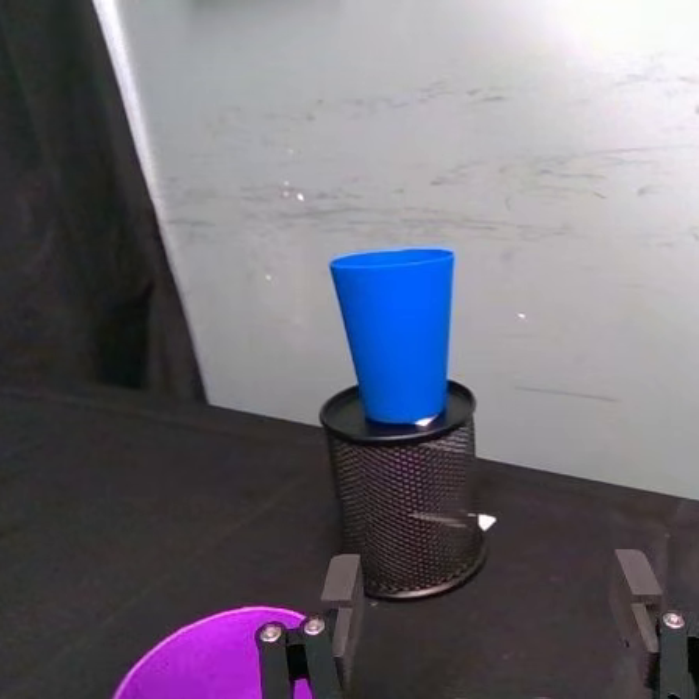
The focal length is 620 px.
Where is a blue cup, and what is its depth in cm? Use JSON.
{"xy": [398, 333], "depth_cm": 29.5}
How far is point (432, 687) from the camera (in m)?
0.275
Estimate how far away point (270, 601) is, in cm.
33.5
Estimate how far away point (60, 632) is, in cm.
32.1
